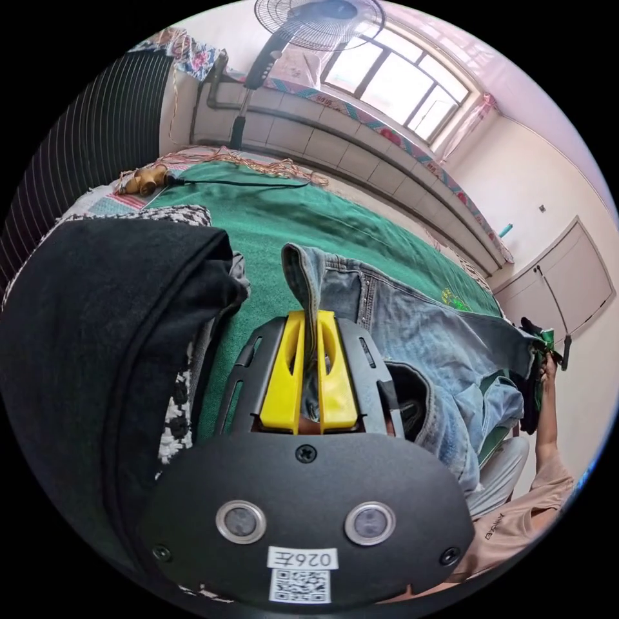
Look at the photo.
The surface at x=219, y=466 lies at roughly 0.039 m from the camera.
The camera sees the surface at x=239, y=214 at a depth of 0.331 m.
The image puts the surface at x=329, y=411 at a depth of 0.064 m.
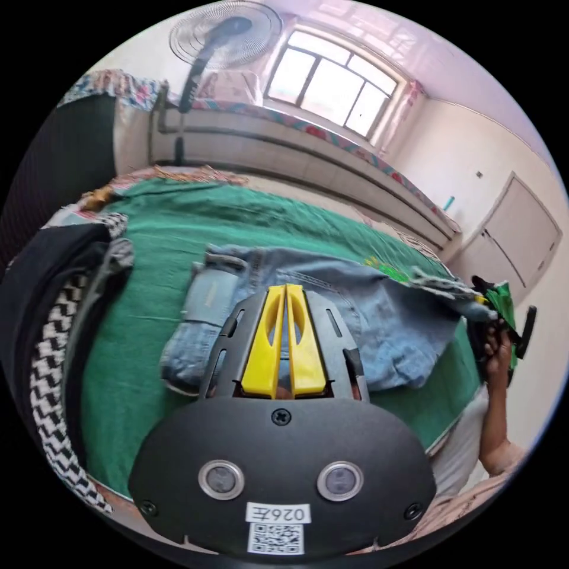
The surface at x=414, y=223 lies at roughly 1.509 m from the camera.
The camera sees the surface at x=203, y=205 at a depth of 0.408 m.
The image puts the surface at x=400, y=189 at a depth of 1.200 m.
